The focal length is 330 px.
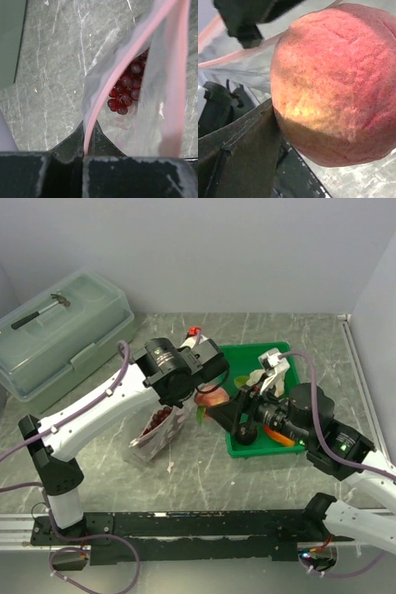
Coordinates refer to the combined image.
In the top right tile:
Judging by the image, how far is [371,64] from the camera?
0.117 meters

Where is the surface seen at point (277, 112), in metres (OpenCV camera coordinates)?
(-0.007, 0.005, 0.132)

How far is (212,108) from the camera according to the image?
52.2 cm

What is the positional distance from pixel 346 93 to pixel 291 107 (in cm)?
2.2

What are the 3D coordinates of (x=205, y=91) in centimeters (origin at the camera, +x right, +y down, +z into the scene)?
(-12.7, -1.3, 51.0)

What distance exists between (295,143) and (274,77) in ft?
0.087

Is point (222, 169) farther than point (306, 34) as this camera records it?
No

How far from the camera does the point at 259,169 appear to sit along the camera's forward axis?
0.393 ft

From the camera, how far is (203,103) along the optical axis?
0.510m

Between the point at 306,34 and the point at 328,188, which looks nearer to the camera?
the point at 306,34

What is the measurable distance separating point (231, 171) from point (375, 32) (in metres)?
0.070

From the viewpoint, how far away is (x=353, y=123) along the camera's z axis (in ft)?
0.388

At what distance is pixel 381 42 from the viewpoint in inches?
4.76

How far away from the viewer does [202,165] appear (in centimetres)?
8.3

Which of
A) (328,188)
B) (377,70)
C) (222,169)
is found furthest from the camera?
(328,188)

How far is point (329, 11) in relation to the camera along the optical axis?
0.435 feet

